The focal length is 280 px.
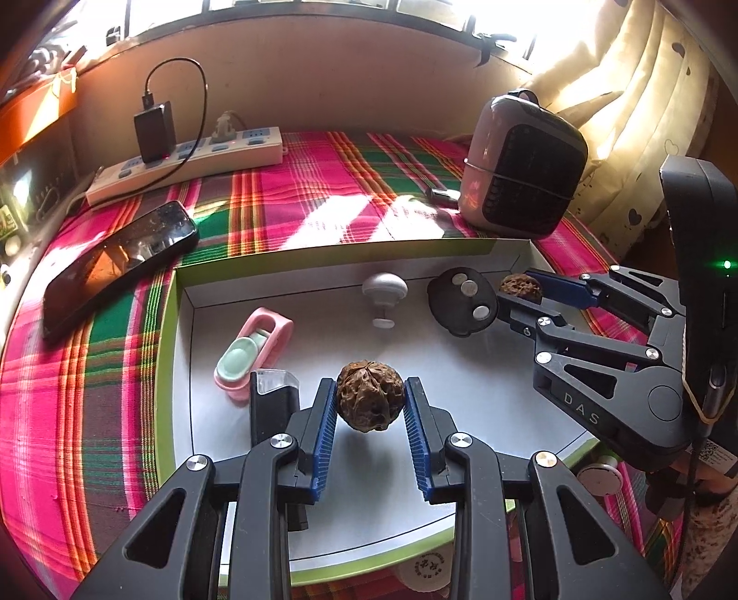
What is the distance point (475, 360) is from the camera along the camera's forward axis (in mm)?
161

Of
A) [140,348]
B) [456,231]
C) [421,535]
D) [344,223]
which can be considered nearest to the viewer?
[421,535]

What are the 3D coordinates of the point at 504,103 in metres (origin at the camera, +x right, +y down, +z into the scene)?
(0.107, -0.166, 0.159)

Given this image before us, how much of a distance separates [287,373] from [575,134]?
11.25 inches

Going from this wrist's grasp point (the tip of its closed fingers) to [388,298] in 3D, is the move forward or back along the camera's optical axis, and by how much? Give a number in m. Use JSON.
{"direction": "forward", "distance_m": 0.027}

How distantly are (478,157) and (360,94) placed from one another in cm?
27.7

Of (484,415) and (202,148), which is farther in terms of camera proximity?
(202,148)

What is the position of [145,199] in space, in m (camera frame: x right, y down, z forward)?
(-0.241, -0.124, 0.217)

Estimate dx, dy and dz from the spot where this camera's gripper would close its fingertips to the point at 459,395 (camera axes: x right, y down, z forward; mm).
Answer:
(50, 10, 15)

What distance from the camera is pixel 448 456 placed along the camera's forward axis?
0.242 ft

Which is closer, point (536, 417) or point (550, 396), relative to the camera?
point (550, 396)

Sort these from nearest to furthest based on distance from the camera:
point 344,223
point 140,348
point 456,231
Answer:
point 140,348, point 344,223, point 456,231

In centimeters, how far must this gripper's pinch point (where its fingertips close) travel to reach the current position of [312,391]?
2.8

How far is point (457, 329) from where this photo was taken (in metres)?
0.161

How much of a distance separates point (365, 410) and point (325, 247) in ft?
0.283

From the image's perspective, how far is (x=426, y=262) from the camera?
17.7 centimetres

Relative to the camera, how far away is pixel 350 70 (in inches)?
12.17

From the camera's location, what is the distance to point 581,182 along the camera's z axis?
1.612 ft

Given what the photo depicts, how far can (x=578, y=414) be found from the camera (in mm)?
86

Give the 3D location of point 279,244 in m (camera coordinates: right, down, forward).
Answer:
(-0.064, -0.050, 0.193)

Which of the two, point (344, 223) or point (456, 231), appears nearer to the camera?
point (344, 223)

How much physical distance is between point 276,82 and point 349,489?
1.552 feet

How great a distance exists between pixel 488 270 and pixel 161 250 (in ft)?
0.808

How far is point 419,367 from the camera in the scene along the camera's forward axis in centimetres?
15.2

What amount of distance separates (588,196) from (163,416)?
2.642ft

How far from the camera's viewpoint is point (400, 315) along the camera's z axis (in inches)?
6.72

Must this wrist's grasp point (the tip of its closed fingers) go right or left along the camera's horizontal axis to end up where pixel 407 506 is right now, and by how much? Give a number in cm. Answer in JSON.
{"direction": "right", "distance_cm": 1.8}
